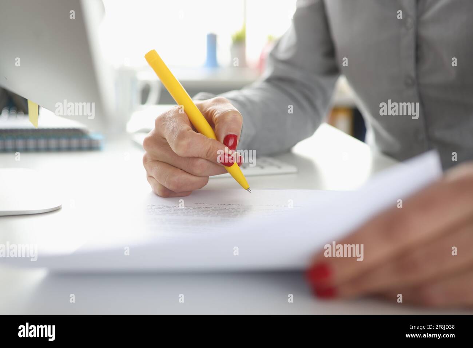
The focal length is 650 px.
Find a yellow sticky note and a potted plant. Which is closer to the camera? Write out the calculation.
Yellow sticky note: at (33, 113), depth ≈ 61.1 cm
Potted plant: at (239, 48), depth ≈ 218.4 cm
Depths: 61.1 < 218.4
Answer: yellow sticky note
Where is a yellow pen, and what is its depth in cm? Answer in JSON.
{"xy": [189, 108], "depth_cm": 57.1}
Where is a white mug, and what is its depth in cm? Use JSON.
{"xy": [132, 93], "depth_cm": 91.9}
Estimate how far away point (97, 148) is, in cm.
76.4
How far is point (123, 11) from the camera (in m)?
2.05
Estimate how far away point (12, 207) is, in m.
0.53
